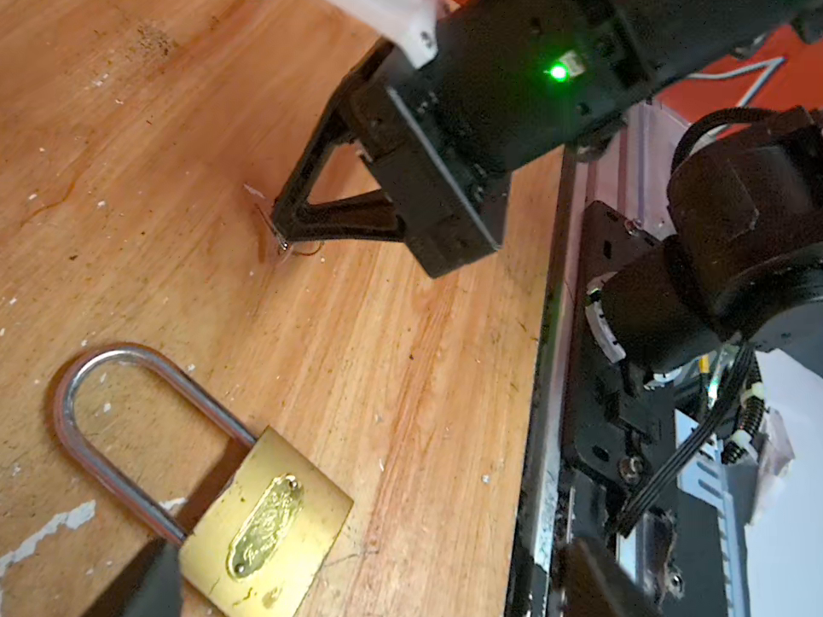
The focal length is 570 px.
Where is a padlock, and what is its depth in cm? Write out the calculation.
Position in the image: (255, 550)
Opposite edges: (71, 363), (312, 579)
Size in pixels = sqrt((312 - 71)^2 + (579 - 363)^2) = 324 px
Actual size ≈ 11.7 cm
Distance from the camera = focal length * actual size / size in pixels = 570 * 11.7 / 324 = 20.6 cm
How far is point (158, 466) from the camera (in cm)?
21.9
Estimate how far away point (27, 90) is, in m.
0.280
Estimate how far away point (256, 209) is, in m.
0.300
